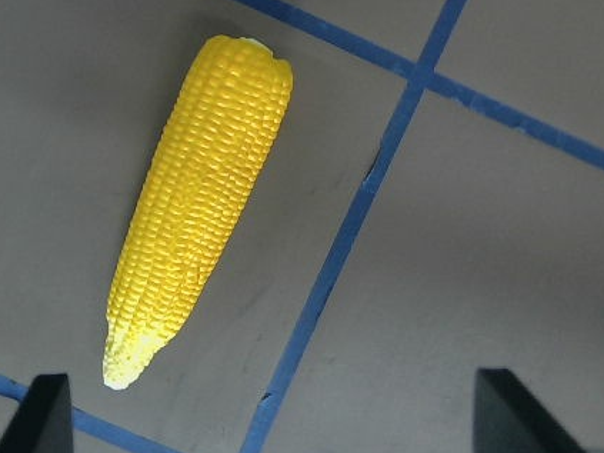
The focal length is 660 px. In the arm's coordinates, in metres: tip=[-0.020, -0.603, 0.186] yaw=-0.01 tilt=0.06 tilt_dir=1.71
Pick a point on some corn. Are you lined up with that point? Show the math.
Corn: pixel (234, 93)
Spot straight below the gripper: (242, 243)
Gap right in the picture ≈ -0.005 m
Gap up in the picture ≈ 0.077 m
Picture right, in the arm's axes = (cos(yaw), sin(yaw)) = (cos(-0.01), sin(-0.01)) = (1.000, -0.010)
Picture up, in the arm's axes = (-sin(yaw), cos(yaw)) = (0.010, 1.000)
Move = gap right × picture right + gap up × picture up = -0.005 × (1.000, -0.010) + 0.077 × (0.010, 1.000) = (-0.004, 0.077) m
New position = tip + move = (-0.020, -0.603) + (-0.004, 0.077) = (-0.024, -0.526) m
Distance to move = √((-0.004)² + 0.077²) = 0.077 m
Lined up (within 0.02 m)? 0.077 ≥ 0.02, so no
